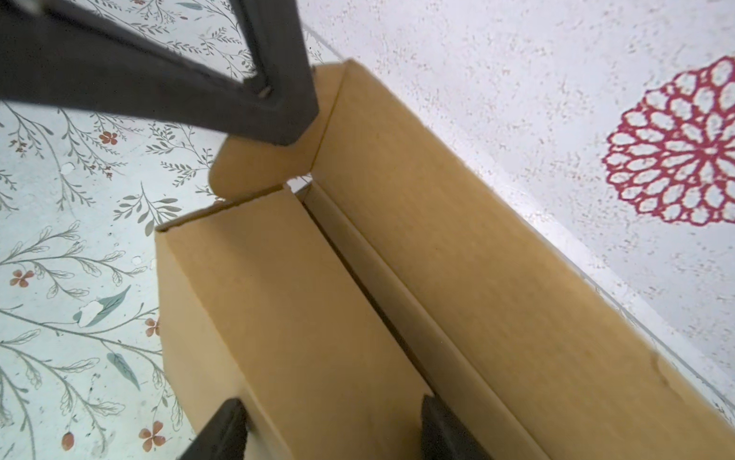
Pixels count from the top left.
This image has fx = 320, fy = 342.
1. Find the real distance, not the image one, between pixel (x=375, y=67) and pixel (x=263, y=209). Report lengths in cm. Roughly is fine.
46
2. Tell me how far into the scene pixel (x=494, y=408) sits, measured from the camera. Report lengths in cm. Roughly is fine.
12
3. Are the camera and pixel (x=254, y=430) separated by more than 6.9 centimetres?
yes
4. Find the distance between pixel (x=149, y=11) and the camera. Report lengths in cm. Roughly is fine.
36
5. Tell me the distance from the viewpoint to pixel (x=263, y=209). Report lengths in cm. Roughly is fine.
11
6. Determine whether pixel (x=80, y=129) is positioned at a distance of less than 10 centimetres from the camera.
no
